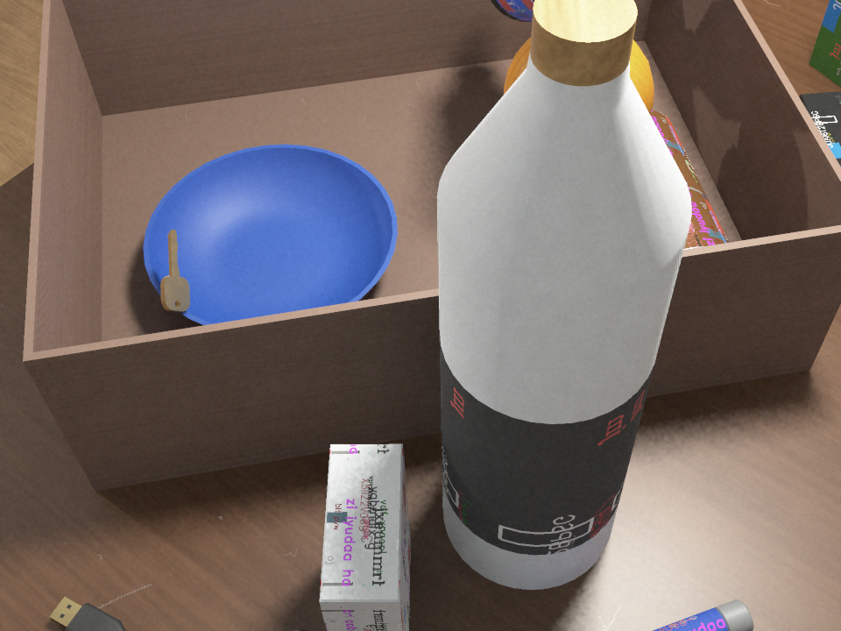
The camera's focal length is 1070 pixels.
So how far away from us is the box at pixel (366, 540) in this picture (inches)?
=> 17.3 in.
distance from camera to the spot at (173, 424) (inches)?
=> 21.0 in.
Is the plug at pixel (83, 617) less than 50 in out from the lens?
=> Yep.
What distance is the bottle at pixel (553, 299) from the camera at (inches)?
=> 13.7 in.
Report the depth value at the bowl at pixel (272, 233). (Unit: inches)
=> 26.4 in.
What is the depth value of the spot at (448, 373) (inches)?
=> 16.9 in.
